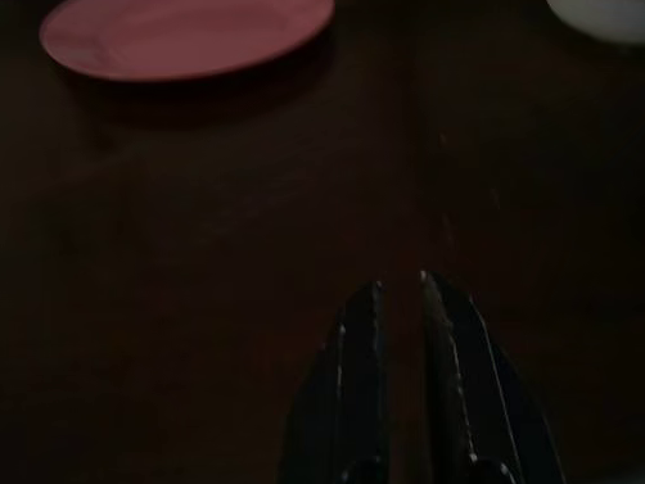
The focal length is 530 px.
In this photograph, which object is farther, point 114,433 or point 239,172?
point 239,172

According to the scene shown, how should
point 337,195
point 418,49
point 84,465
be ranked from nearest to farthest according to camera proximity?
point 84,465
point 337,195
point 418,49

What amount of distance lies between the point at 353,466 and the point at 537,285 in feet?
0.564

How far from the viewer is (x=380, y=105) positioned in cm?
31.9

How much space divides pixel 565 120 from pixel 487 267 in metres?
0.125

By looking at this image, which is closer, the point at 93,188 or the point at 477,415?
the point at 477,415

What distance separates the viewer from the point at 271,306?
0.221 m

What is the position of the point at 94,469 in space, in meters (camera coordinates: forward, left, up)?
(0.184, 0.077, -0.077)

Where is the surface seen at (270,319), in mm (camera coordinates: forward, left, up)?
(216, 21, -31)

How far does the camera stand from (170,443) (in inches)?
7.34

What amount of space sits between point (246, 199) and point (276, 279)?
0.057 meters

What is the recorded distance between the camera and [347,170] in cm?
27.8

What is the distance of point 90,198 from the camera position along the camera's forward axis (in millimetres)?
284

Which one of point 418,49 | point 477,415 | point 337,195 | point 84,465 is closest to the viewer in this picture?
point 477,415

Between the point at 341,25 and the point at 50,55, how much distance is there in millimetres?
204

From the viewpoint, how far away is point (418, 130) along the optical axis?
0.975 ft

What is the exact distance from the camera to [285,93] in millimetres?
337

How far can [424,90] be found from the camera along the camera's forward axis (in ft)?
1.070

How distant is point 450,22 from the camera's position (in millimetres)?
390

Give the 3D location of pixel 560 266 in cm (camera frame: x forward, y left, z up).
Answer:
(21.9, -10.2, -1.0)

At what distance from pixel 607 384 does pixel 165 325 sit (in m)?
0.172

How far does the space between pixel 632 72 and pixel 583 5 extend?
0.057 m
